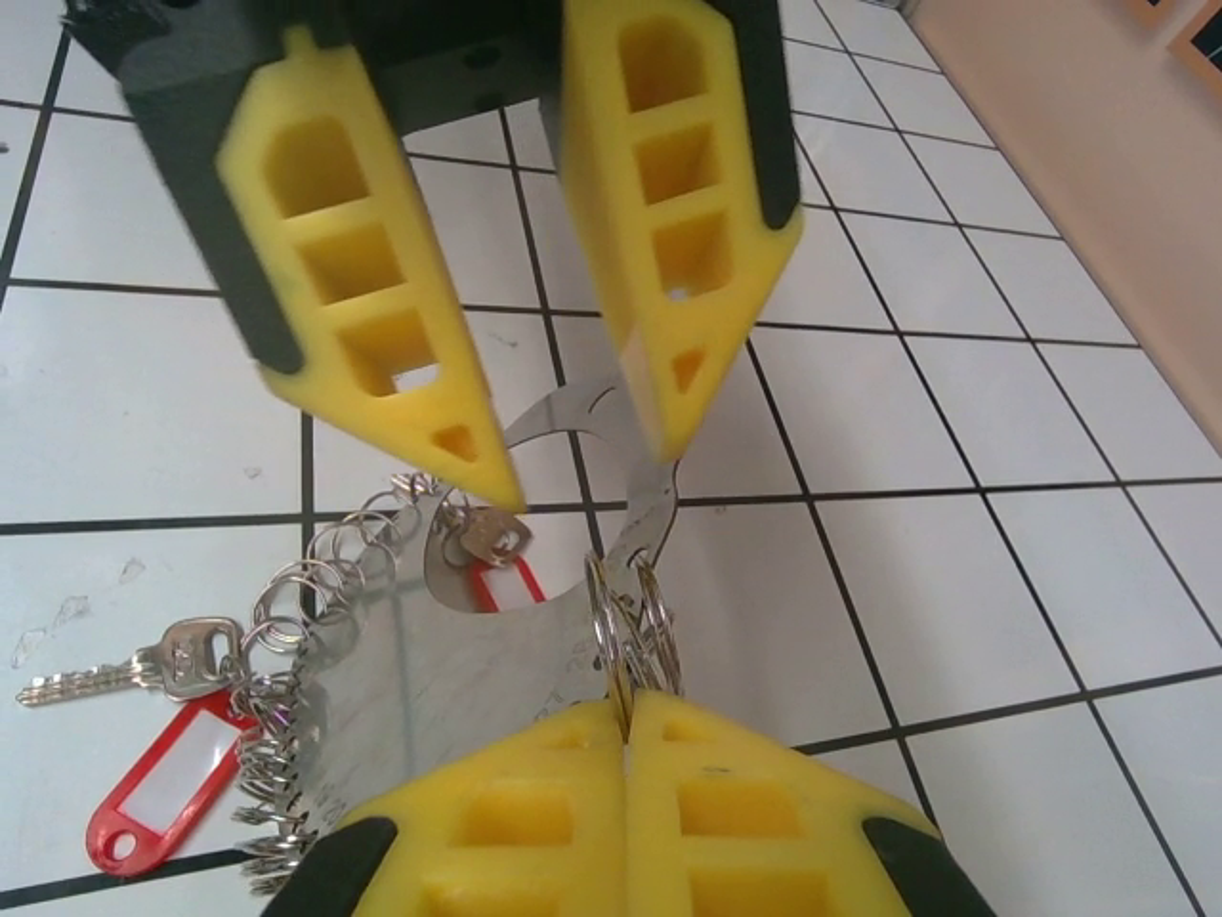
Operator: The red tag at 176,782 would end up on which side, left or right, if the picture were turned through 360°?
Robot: left
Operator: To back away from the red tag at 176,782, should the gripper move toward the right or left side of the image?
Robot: right
